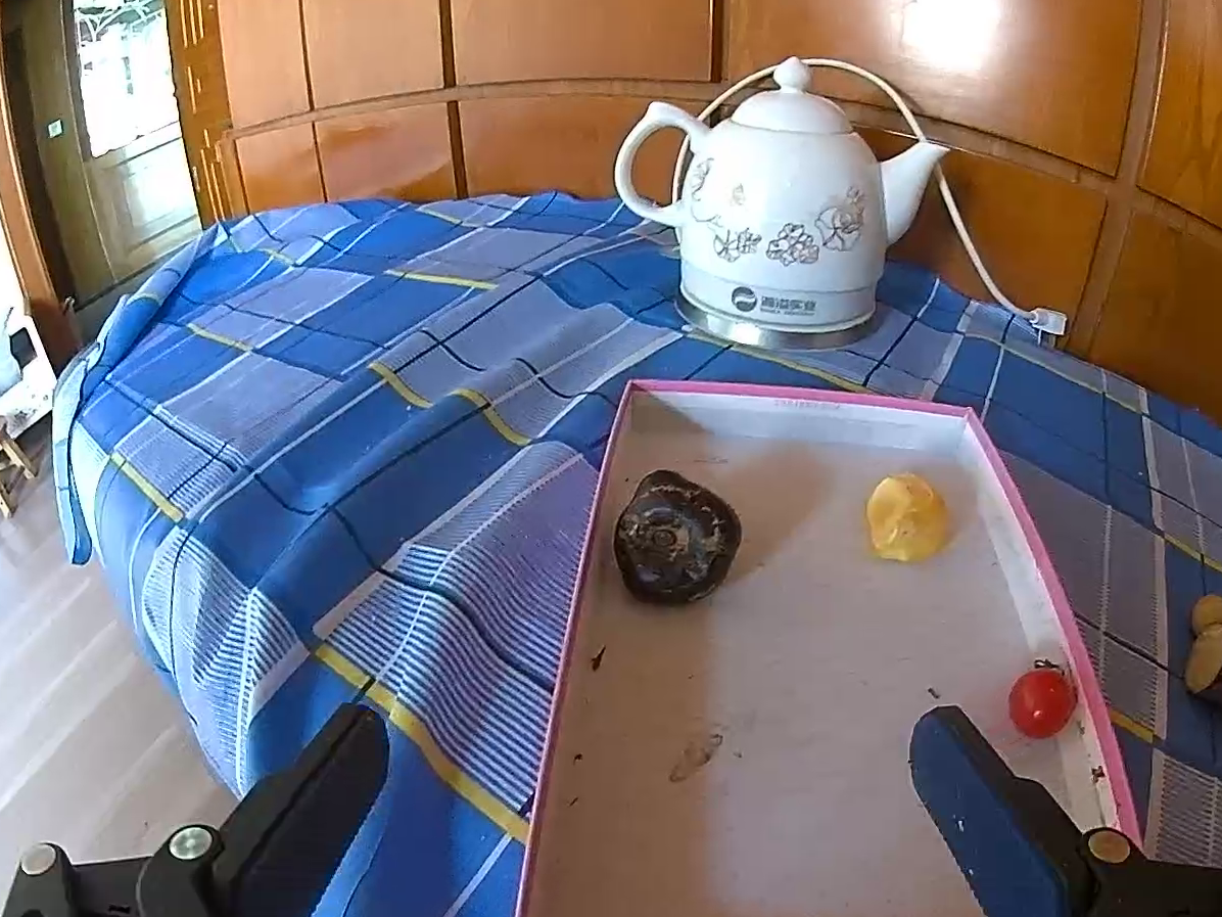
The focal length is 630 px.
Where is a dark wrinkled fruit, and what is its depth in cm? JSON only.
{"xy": [676, 536], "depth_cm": 23.7}
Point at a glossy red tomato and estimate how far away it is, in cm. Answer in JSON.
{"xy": [1042, 701], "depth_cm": 18.6}
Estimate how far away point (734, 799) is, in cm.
18.8
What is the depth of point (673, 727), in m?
0.209
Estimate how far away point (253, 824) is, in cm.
6.6
